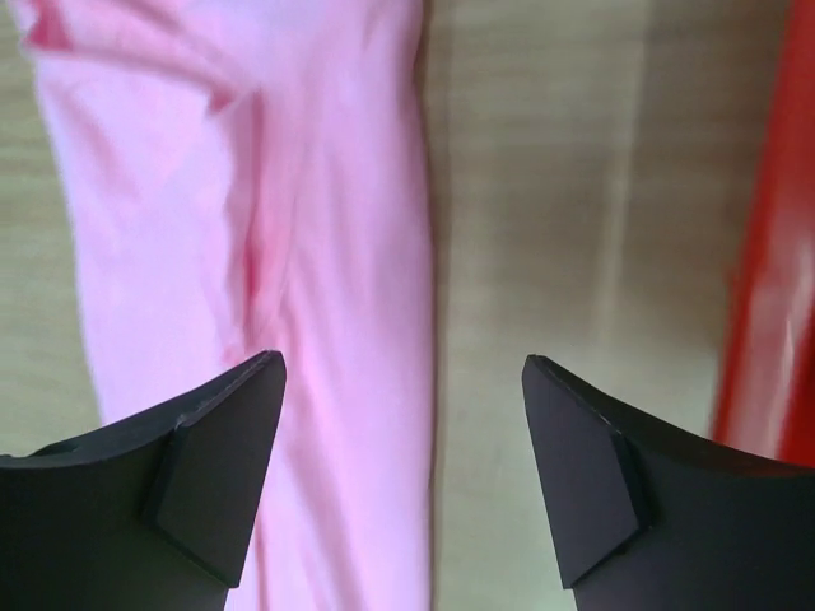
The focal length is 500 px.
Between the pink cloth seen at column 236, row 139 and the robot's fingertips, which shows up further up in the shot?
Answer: The pink cloth seen at column 236, row 139.
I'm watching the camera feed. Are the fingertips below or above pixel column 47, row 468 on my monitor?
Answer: Above.
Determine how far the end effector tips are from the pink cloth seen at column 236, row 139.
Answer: 15.5 centimetres.
